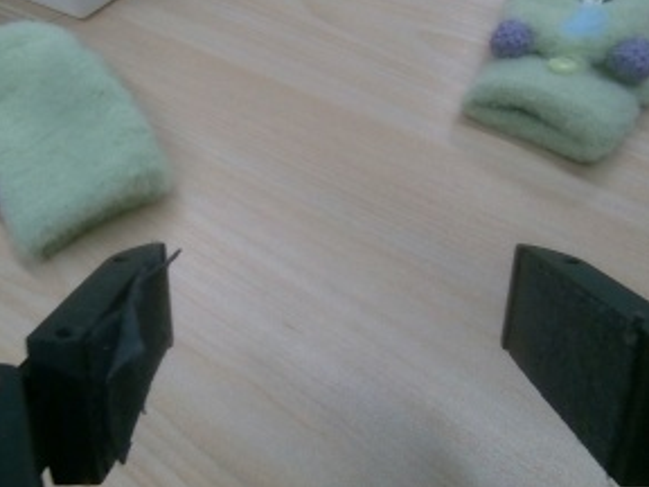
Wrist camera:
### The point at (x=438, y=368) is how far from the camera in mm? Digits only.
144

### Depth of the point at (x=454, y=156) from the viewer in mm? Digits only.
192

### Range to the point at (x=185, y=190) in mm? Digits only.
184

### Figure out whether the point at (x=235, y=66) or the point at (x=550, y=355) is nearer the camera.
point at (x=550, y=355)

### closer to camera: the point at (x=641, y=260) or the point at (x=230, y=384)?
point at (x=230, y=384)

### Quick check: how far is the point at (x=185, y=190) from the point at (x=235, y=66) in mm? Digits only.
76

